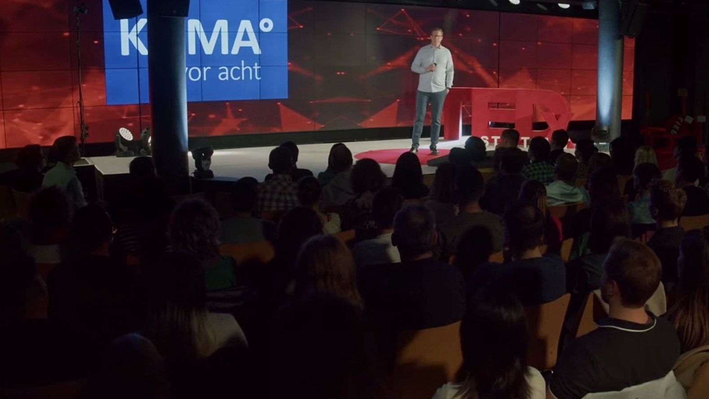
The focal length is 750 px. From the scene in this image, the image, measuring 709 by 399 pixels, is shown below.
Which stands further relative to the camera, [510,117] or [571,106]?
[571,106]

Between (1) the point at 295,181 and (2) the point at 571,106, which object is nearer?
(1) the point at 295,181

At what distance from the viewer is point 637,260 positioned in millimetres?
2290

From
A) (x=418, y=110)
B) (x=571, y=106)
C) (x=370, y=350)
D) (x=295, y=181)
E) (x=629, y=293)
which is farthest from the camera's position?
(x=571, y=106)

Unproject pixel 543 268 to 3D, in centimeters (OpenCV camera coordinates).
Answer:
(80, 29, 314)

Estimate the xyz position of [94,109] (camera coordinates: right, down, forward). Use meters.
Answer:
(-3.65, -1.27, 10.75)

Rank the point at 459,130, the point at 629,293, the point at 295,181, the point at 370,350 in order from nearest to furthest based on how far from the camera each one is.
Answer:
the point at 370,350, the point at 629,293, the point at 295,181, the point at 459,130

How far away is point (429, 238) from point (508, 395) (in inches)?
47.2

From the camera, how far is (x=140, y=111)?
36.5 feet

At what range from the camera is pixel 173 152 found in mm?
8204

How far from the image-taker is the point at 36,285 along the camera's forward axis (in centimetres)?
247

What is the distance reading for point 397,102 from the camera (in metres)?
13.4

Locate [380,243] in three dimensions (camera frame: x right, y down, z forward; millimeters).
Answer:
(121, 204, 3508)

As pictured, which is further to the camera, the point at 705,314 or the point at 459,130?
the point at 459,130

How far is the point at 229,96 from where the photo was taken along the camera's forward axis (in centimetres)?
1187

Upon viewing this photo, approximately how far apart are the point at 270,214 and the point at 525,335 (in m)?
3.05

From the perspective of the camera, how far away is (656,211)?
3730 mm

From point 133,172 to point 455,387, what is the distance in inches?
164

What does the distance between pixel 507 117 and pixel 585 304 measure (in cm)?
876

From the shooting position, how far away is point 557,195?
5080 mm

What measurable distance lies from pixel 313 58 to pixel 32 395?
1085cm

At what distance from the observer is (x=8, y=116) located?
10.2m

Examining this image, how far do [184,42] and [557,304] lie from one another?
20.6ft
